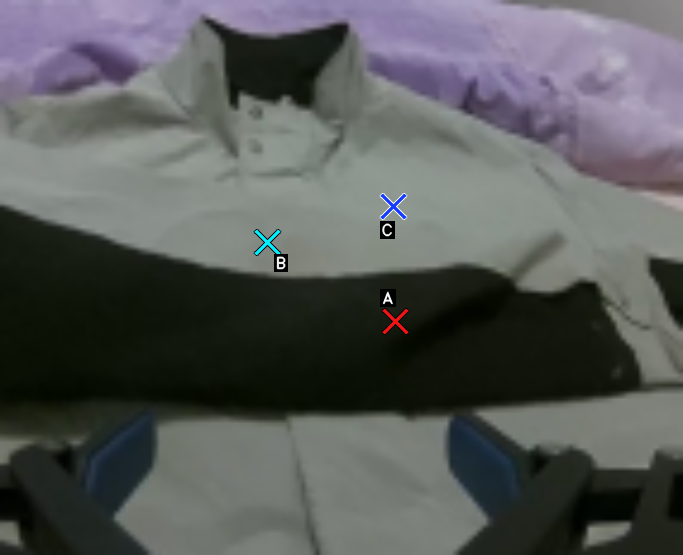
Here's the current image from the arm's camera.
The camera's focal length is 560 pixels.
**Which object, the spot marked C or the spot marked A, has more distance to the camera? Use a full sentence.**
Comparing the spot marked A and the spot marked C, the more distant object is the spot marked C.

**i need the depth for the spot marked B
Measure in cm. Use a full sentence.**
The camera depth at the spot marked B is 30.2 cm.

